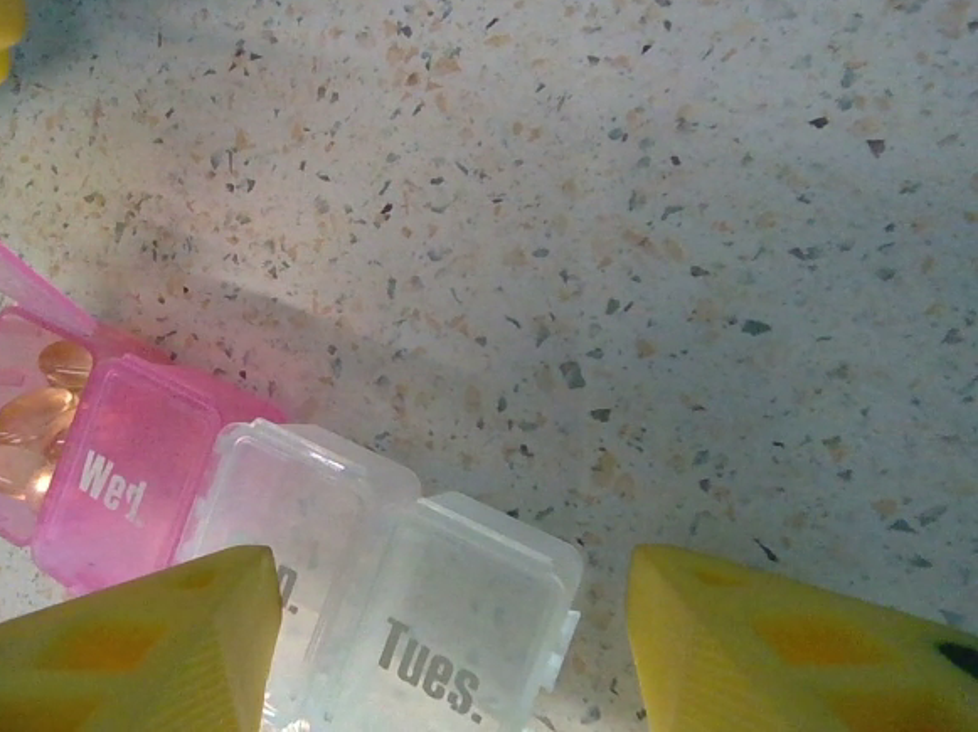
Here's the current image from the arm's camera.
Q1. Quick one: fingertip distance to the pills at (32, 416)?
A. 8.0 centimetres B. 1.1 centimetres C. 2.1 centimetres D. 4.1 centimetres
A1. A

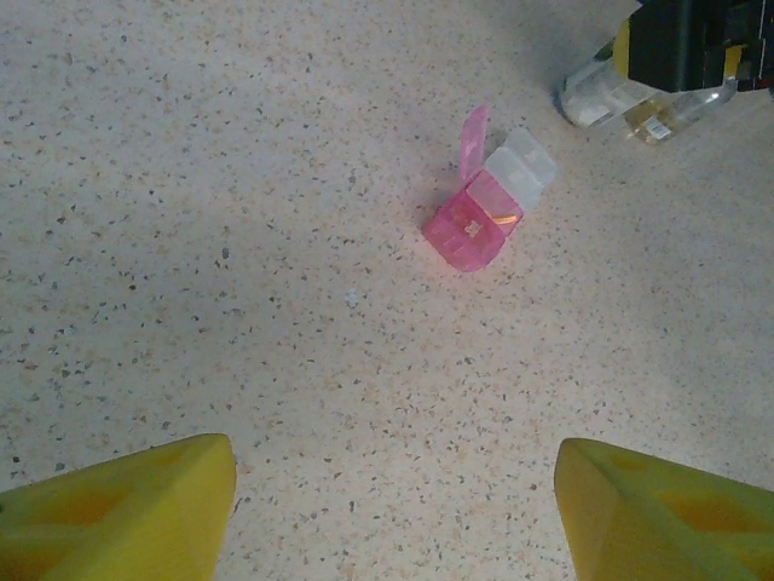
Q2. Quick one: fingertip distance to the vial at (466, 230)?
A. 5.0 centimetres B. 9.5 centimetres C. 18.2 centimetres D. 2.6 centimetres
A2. C

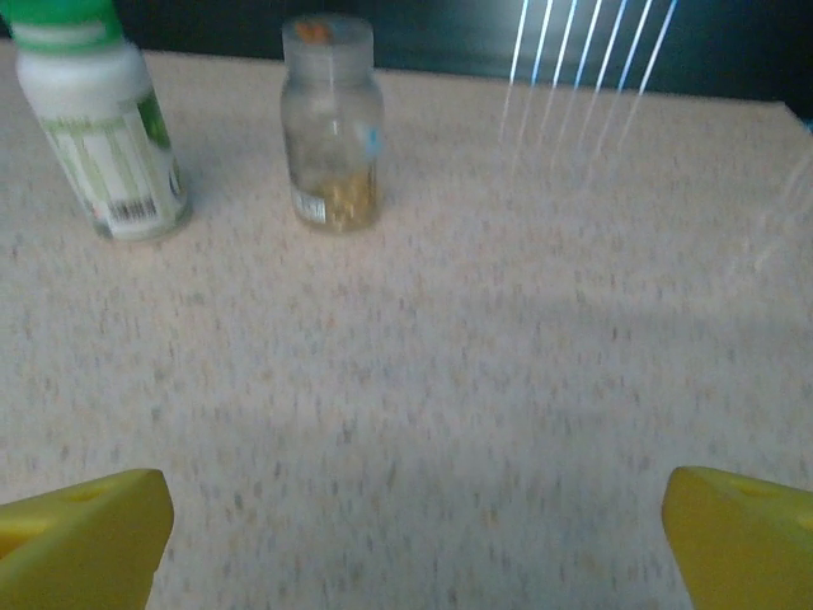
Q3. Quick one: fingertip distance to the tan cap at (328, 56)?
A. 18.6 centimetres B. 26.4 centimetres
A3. A

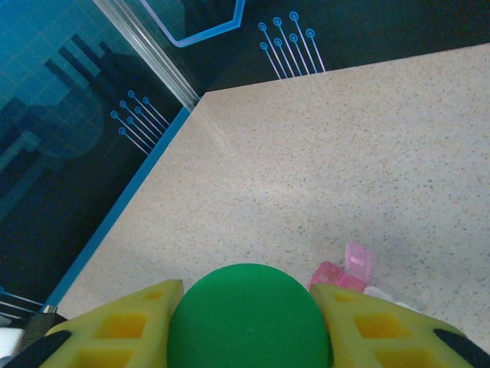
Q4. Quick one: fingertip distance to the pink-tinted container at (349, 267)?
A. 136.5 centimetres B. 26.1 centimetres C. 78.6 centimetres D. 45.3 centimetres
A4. B

